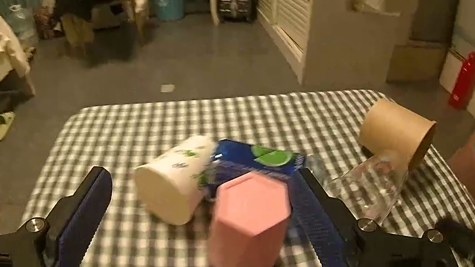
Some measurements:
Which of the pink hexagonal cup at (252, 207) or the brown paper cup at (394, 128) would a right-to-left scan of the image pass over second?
The pink hexagonal cup.
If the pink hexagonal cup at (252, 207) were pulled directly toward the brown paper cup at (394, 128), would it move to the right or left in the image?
Right.
